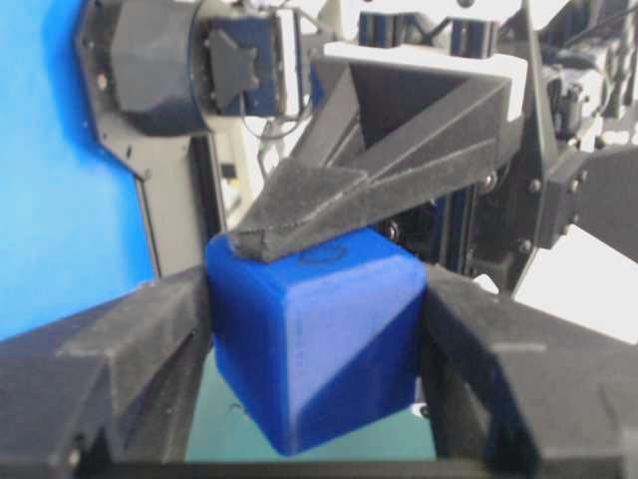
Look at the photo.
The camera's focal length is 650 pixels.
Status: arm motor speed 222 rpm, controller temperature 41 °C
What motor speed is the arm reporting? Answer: The arm is reporting a motor speed of 222 rpm.
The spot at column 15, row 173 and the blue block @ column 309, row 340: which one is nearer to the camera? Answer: blue block @ column 309, row 340
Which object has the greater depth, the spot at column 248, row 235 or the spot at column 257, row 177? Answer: spot at column 257, row 177
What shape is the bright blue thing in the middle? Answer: Blocky, like a cube
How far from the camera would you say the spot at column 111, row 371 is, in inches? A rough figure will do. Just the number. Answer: 4
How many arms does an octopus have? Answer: An octopus has eight arms.
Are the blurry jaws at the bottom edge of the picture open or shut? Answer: Open, with the jaws apart
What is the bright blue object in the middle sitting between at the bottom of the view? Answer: It is between the two blurry dark gripper fingers.
